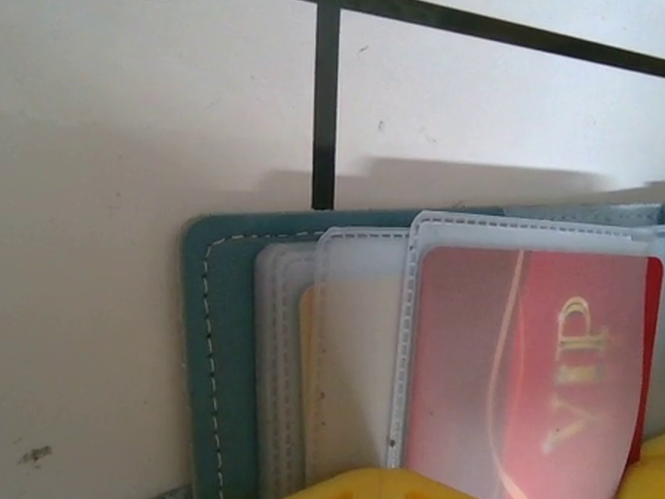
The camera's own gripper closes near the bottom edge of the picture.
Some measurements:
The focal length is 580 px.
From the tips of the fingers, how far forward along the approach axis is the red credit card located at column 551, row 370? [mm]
19mm forward.
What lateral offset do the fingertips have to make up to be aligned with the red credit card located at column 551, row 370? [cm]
Best guess: 3.1cm to the right.
